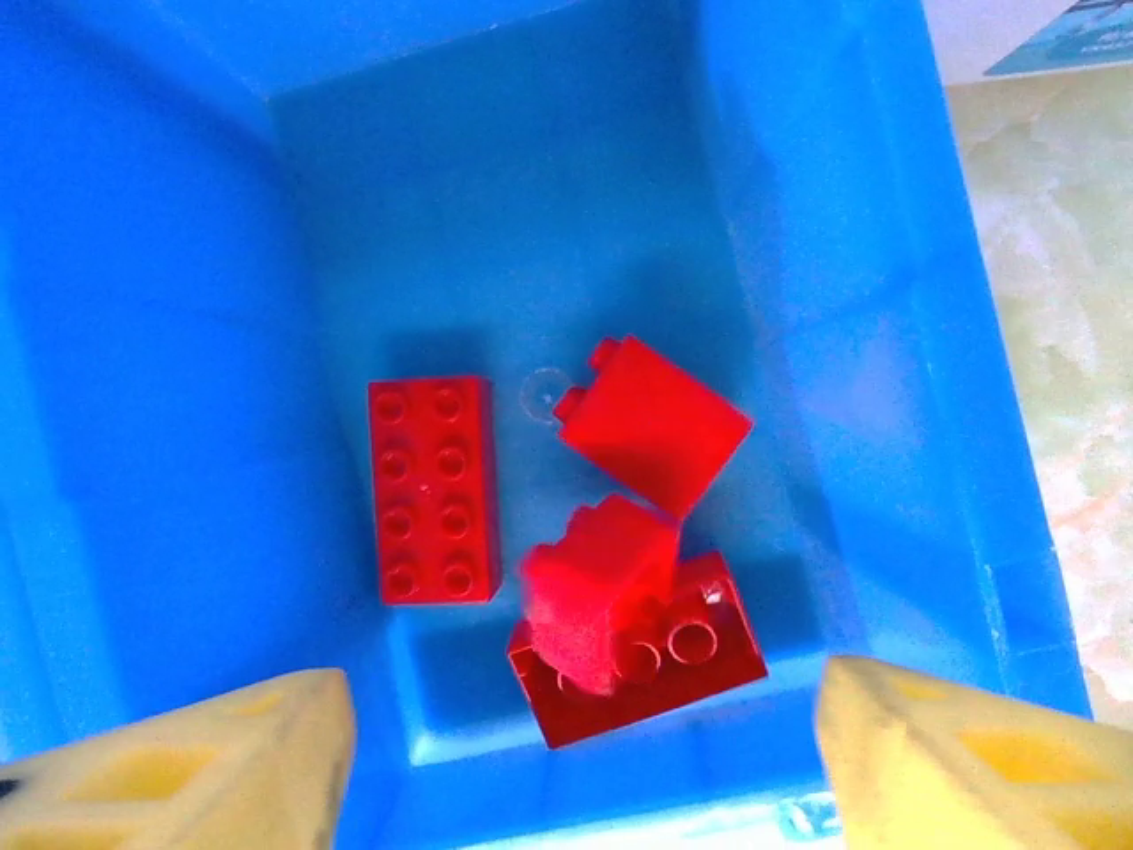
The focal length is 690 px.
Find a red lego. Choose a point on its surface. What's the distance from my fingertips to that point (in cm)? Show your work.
Where the fingertips would meet: pixel (584, 696), depth ≈ 9.3 cm
Red lego: pixel (431, 424), depth ≈ 19.1 cm
Forward = object depth − fingertip depth = 19.1 − 9.3 = 9.8 cm
Right of the fingertips ≈ -4.0 cm
Down from the fingertips ≈ -3.7 cm
Total distance = √(forward² + right² + down²) = √(9.8² + (-4.0)² + (-3.7)²) = 11.2 cm
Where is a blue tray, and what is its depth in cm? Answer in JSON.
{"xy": [250, 231], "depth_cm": 18.5}
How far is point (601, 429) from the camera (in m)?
0.175
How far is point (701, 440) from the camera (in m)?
0.174
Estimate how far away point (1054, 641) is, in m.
0.094
